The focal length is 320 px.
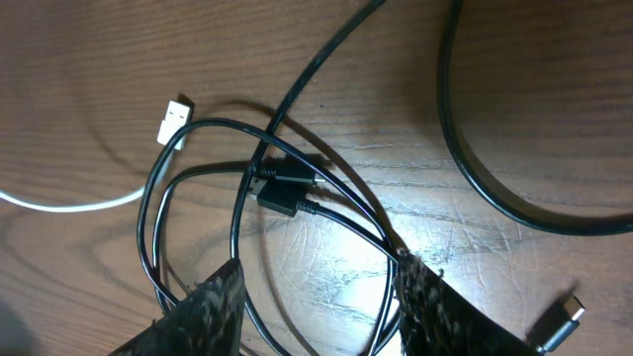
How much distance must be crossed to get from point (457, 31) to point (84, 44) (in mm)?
210

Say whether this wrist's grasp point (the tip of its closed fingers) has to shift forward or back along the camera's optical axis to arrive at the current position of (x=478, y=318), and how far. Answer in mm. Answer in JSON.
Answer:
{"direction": "back", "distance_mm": 32}

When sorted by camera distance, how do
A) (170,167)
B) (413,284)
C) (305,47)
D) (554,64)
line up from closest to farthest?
1. (413,284)
2. (554,64)
3. (305,47)
4. (170,167)

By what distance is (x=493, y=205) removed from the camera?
0.443 feet

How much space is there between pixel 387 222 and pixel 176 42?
0.145 m

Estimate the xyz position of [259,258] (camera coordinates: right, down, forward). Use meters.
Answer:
(-0.031, 0.048, 0.186)

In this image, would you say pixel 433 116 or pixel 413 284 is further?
pixel 433 116

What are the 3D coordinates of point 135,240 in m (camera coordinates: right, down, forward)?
(-0.122, 0.044, 0.220)

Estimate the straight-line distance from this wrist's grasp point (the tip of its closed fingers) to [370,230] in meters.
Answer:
0.070

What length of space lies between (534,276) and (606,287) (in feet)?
0.082

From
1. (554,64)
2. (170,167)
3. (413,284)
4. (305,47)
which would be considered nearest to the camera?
(413,284)

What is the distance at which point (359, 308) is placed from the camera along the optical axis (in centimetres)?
17.0

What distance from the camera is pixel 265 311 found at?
19.4 cm

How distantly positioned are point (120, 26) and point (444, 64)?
17.7cm

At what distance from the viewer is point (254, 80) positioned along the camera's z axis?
0.161 meters

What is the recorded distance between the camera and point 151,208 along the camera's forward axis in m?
0.207

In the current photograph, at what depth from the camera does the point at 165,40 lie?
0.174 metres

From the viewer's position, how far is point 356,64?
5.62 inches

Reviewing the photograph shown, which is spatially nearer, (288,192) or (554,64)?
(554,64)

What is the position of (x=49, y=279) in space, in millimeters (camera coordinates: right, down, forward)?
(-223, 87, 269)

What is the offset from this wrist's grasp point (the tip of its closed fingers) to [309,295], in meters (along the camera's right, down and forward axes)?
(-0.002, 0.032, 0.085)

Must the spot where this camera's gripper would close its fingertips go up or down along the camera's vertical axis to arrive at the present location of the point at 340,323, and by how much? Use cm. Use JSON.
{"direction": "down", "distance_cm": 4.7}

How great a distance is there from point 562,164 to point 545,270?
46 millimetres

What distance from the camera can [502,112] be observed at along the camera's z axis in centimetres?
12.8

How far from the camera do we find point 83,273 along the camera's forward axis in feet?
0.820

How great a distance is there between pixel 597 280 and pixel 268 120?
0.523 feet

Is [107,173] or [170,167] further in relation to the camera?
[107,173]
